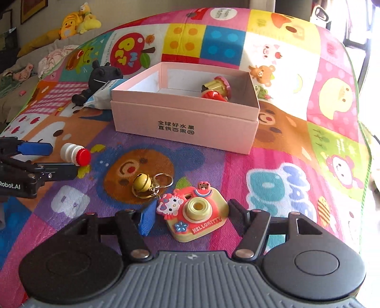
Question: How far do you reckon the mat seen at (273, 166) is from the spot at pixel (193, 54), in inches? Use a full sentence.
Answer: In the real scene, the mat seen at (273, 166) and the spot at pixel (193, 54) are separated by 13.3 in, point to point.

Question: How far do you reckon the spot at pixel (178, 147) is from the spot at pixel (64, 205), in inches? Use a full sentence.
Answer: In the real scene, the spot at pixel (178, 147) and the spot at pixel (64, 205) are separated by 6.3 in, point to point.

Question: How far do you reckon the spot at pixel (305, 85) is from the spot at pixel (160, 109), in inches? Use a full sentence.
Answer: In the real scene, the spot at pixel (305, 85) and the spot at pixel (160, 109) are separated by 15.0 in, point to point.

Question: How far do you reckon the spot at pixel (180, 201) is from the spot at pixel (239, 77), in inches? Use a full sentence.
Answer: In the real scene, the spot at pixel (180, 201) and the spot at pixel (239, 77) are separated by 12.1 in, point to point.

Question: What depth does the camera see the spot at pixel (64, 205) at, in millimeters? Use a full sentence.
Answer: Seen from the camera, the spot at pixel (64, 205) lies at a depth of 154 mm.

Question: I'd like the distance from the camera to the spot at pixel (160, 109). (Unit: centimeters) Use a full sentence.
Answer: From the lens, the spot at pixel (160, 109) is about 21.3 cm away.

